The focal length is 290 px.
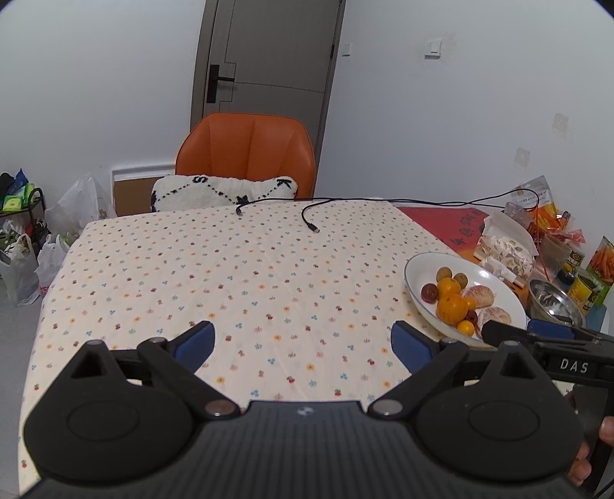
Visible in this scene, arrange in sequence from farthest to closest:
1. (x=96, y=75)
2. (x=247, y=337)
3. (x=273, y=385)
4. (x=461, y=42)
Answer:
(x=96, y=75)
(x=461, y=42)
(x=247, y=337)
(x=273, y=385)

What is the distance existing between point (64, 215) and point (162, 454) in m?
1.695

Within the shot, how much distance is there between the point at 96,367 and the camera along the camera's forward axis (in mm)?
73

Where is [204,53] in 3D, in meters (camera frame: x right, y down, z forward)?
(-0.574, -1.149, 1.248)

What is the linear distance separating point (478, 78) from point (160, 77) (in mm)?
1582

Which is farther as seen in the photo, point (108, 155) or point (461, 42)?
point (108, 155)

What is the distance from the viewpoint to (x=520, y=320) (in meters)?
0.321

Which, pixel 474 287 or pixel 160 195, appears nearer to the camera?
pixel 474 287

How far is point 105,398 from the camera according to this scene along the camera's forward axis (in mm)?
52

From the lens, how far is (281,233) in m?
0.509

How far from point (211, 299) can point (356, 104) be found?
155.7cm

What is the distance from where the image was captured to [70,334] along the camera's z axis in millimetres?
233

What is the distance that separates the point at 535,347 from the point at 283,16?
6.337ft

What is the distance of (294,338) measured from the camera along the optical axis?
304mm

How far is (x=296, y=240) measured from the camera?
490mm

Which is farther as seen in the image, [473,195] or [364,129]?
[364,129]

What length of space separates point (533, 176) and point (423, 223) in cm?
51.3

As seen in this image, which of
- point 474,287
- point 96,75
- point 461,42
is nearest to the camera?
point 474,287

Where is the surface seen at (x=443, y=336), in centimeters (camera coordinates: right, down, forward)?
(18.0, 10.5, 33.3)

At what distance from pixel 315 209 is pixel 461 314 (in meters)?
0.395

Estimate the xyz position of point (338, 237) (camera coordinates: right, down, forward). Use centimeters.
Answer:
(6.0, -3.4, 52.0)

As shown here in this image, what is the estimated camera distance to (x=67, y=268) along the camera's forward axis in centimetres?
32.0

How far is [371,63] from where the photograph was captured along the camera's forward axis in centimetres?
130.8
